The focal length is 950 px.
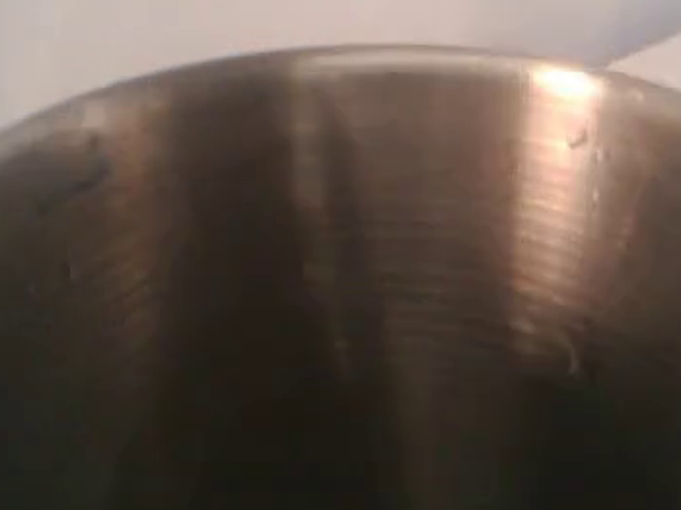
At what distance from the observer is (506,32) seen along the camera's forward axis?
60.6 centimetres

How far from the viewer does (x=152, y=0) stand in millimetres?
436

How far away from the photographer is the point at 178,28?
45.4 cm

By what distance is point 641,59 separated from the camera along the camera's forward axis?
0.65m
